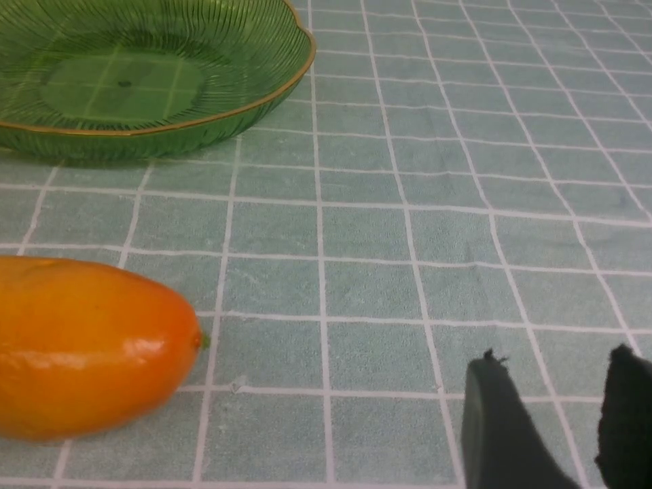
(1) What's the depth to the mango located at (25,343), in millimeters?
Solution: 188 millimeters
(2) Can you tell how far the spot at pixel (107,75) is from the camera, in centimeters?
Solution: 41.7 centimeters
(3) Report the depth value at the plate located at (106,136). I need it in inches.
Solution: 12.2 inches
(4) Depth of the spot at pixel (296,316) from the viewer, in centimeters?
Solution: 27.6 centimeters
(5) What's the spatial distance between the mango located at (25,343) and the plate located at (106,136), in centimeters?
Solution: 14.9 centimeters
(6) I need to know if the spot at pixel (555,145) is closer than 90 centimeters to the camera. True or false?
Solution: true
